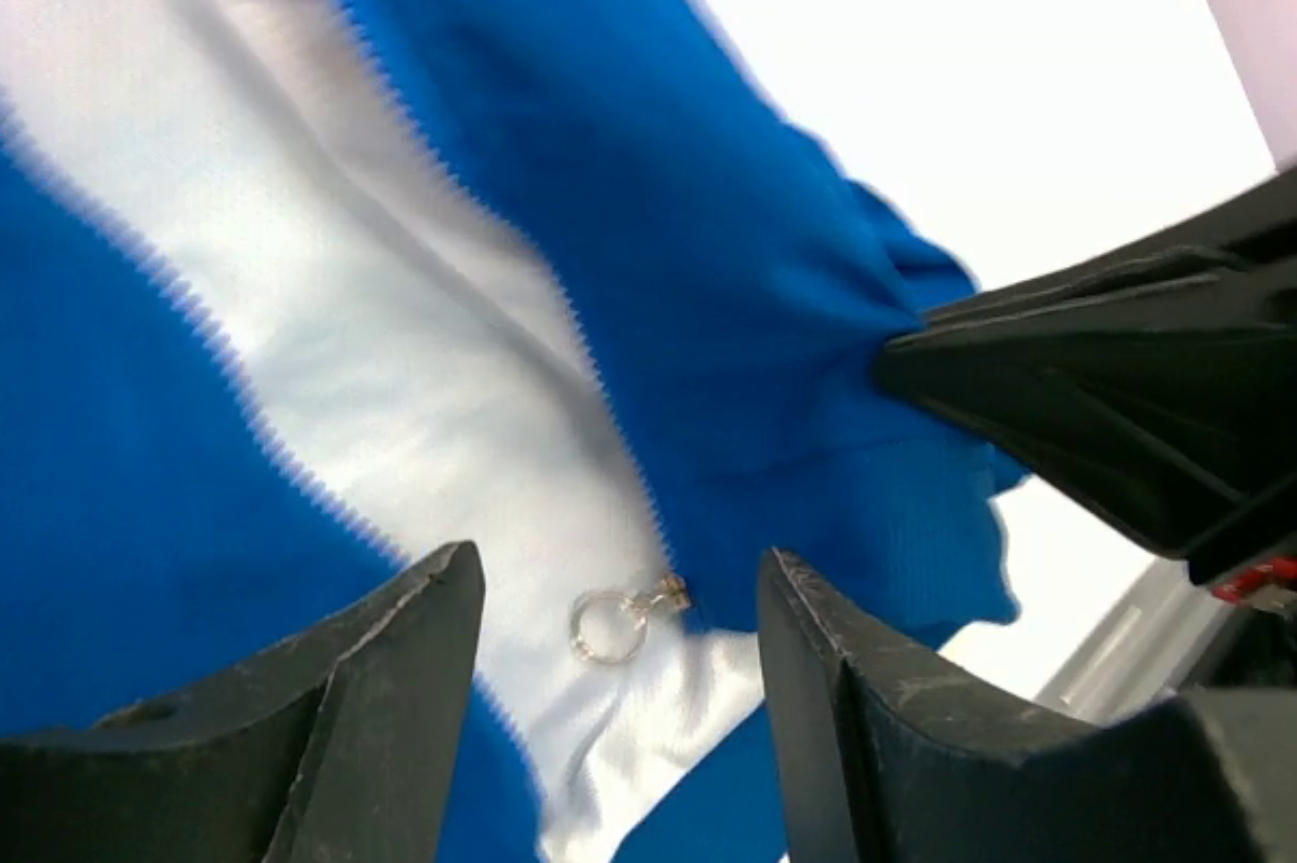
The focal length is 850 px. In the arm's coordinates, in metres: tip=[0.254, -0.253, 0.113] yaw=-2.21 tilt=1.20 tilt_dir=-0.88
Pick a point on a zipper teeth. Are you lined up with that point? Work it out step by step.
Zipper teeth: at (11, 139)
Where the gripper would land if it went straight down: (447, 607)
Error right in the picture ≈ -0.113 m
Error up in the picture ≈ 0.102 m
Picture right, in the arm's axes = (cos(yaw), sin(yaw)) = (cos(-2.21), sin(-2.21)) = (-0.597, -0.803)
Picture up, in the arm's axes = (-sin(yaw), cos(yaw)) = (0.803, -0.597)
Move = error right · picture right + error up · picture up = -0.113 · (-0.597, -0.803) + 0.102 · (0.803, -0.597) = (0.149, 0.030) m
Goal = tip + move = (0.254, -0.253) + (0.149, 0.030) = (0.403, -0.223) m
Distance to move = √(0.149² + 0.030²) = 0.152 m
Lined up (within 0.02 m)? 0.152 ≥ 0.02, so no
